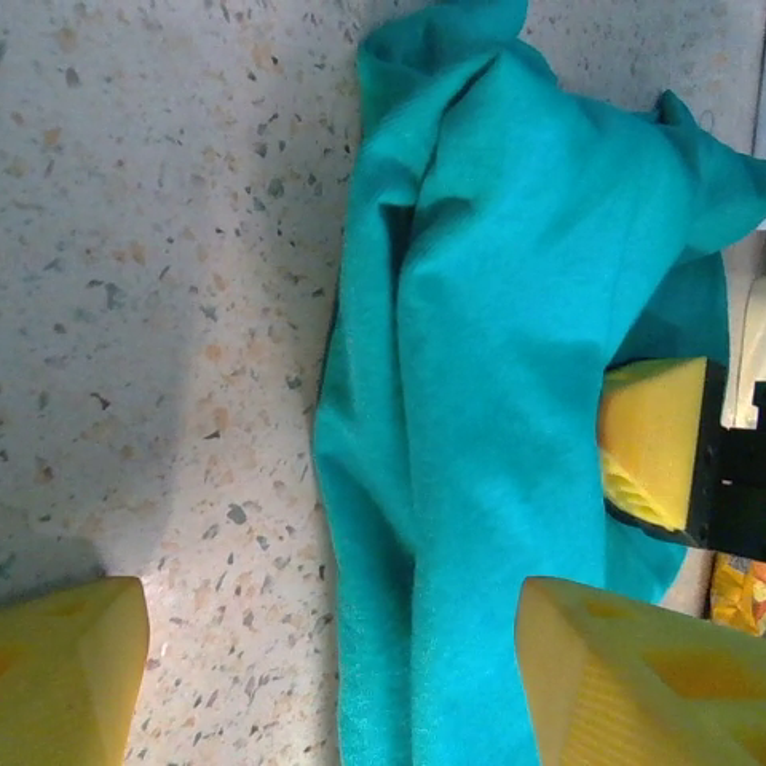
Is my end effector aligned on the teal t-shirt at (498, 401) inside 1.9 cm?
nope

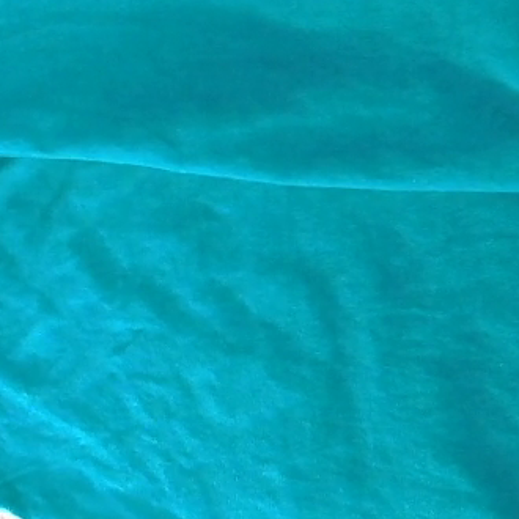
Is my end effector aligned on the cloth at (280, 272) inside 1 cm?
nope

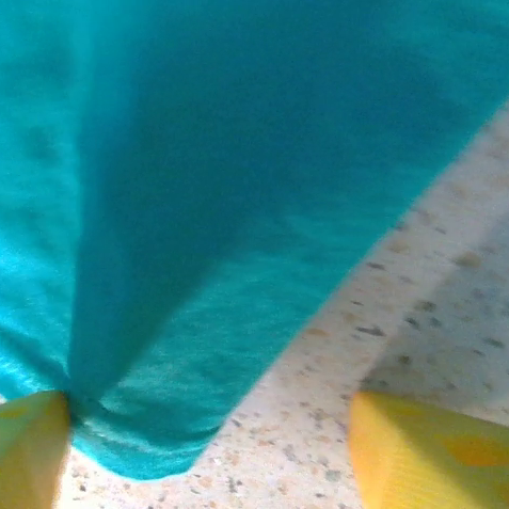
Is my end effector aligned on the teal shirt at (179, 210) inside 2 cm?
nope

